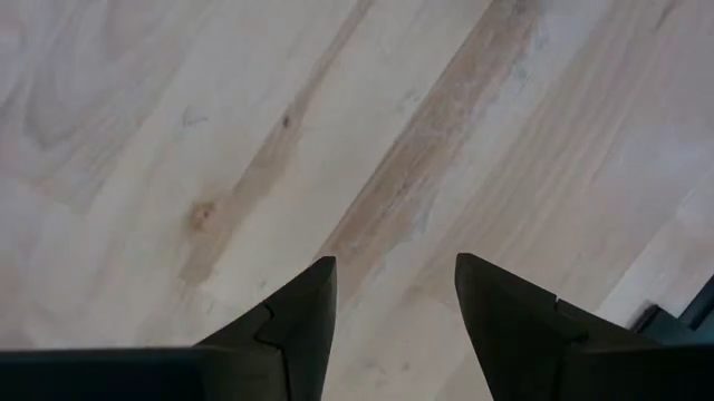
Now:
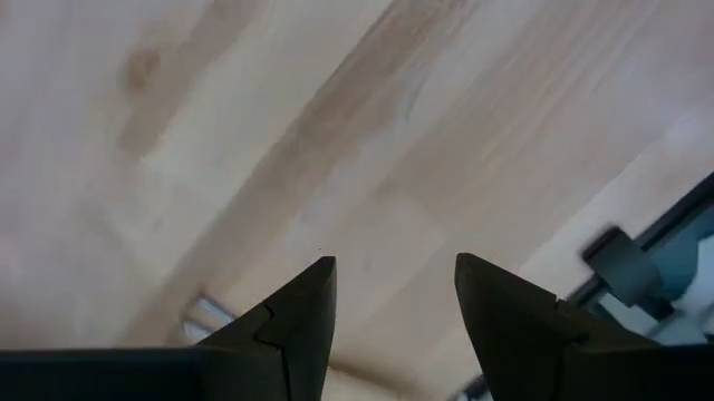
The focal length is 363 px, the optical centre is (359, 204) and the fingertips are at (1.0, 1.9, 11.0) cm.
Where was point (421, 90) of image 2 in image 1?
[432, 204]
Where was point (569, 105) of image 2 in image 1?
[573, 195]
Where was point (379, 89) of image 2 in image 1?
[396, 208]
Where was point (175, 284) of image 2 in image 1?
out of view
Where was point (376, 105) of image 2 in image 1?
[395, 221]
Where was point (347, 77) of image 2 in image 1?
[367, 201]
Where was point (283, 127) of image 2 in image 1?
[317, 248]
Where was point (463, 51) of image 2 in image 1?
[465, 167]
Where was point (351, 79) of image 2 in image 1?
[371, 202]
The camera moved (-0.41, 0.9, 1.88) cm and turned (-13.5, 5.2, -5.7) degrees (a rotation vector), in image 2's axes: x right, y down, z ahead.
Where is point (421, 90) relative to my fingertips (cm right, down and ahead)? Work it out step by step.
Match in image 1: (432, 204)
Lens distortion: small
Without the rotation = (432, 204) rotated by (13.5, -5.2, 5.7) degrees = (404, 123)
Shift in y = 123 - 90 = 33 px
Pixels from centre = 123 - 204 = -81 px
Depth = (focal length * move down - pixels from centre * move ahead) / shift = (363 * 0.9 - (-81) * 1.88) / 33 = (326.7 - (-152.28)) / 33 = 478.98 / 33 = 14.5 cm
Right of the camera = (x - centre x) * depth / focal length = (421 - 359) * 14.5 / 363 = 2.5 cm
Down from the camera = (y - centre y) * depth / focal length = (90 - 204) * 14.5 / 363 = -4.6 cm
From the fingertips = (right, down, depth) - fingertips = (2.5, -4.6, 14.5) - (1.0, 1.9, 11.0) = (1.5, -6.5, 3.5) cm
Would closing now pinch that exact spot? no
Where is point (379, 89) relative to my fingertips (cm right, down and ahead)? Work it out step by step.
Match in image 1: (396, 208)
Lens distortion: small
Without the rotation = (396, 208) rotated by (13.5, -5.2, 5.7) degrees = (367, 123)
Shift in y = 123 - 89 = 34 px
Pixels from centre = 123 - 204 = -81 px
Depth = (focal length * move down - pixels from centre * move ahead) / shift = (363 * 0.9 - (-81) * 1.88) / 34 = (326.7 - (-152.28)) / 34 = 478.98 / 34 = 14.1 cm
Right of the camera = (x - centre x) * depth / focal length = (379 - 359) * 14.1 / 363 = 0.8 cm
Down from the camera = (y - centre y) * depth / focal length = (89 - 204) * 14.1 / 363 = -4.5 cm
From the fingertips = (right, down, depth) - fingertips = (0.8, -4.5, 14.1) - (1.0, 1.9, 11.0) = (-0.2, -6.4, 3.1) cm
Would closing now pinch that exact spot? no
